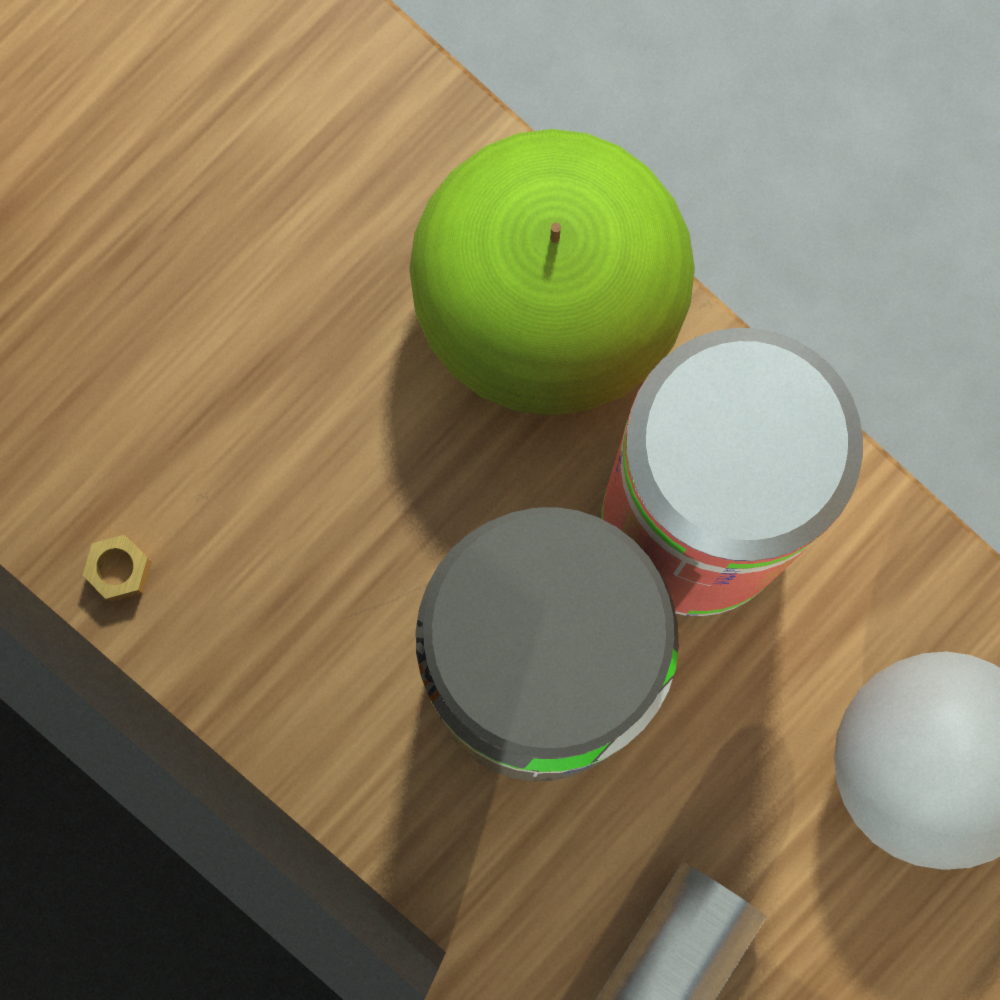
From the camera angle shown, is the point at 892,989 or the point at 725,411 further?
the point at 892,989

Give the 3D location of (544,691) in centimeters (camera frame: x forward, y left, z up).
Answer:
(48.8, -1.0, -4.2)

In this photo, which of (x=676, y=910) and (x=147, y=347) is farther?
(x=147, y=347)

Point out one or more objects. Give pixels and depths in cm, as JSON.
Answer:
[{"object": "jar", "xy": [546, 642], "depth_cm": 49.0}, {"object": "can", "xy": [734, 464], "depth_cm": 48.8}]

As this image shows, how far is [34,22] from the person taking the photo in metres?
0.64

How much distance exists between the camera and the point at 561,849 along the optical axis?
23.94 inches

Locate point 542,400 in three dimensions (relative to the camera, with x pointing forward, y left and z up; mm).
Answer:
(582, -11, 26)

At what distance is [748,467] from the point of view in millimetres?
488

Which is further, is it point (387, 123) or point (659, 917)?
point (387, 123)

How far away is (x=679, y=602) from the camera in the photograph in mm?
586

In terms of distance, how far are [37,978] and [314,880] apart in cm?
15.3

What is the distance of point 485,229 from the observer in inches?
22.24

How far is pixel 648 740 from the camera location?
61.3 cm

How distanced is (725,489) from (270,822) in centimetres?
14.1

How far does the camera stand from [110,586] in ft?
2.00

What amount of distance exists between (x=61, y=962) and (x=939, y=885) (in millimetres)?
242

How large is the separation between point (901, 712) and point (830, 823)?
0.06 m

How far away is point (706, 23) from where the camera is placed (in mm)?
1438
